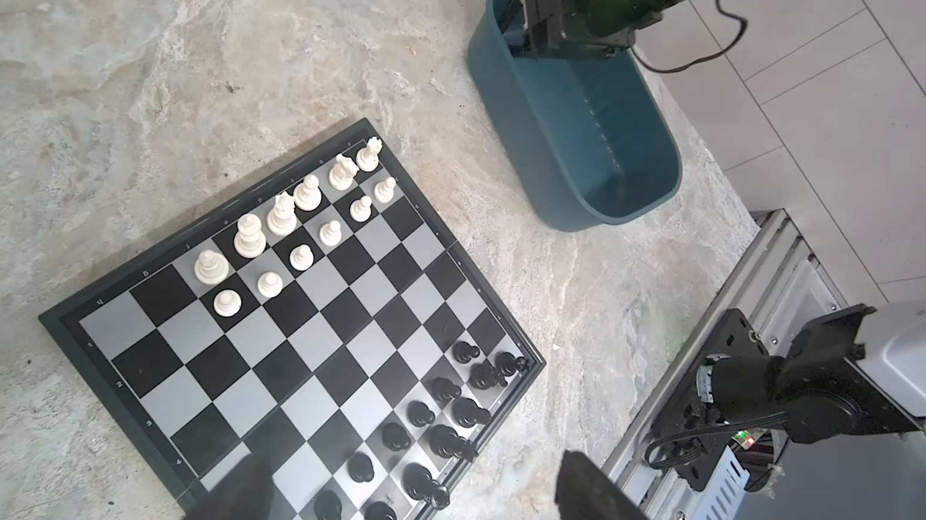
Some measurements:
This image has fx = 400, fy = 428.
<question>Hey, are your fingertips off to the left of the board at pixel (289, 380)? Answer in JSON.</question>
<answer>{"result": false}</answer>
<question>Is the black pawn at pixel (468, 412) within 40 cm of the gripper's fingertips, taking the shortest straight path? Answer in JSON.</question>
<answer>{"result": true}</answer>
